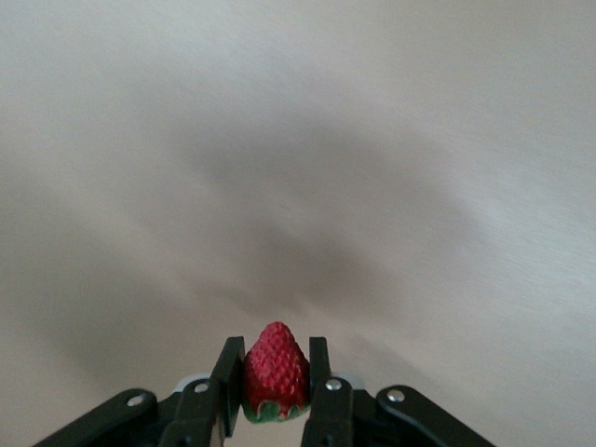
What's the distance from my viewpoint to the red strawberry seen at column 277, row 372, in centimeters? 13.4 cm
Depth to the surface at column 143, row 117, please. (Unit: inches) 8.7 in
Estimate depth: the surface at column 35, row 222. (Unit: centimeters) 25.4 cm
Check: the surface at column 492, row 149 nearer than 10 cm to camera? No
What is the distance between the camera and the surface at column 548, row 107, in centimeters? 16.2 cm
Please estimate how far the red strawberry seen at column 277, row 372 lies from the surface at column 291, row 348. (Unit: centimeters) 1.3 cm
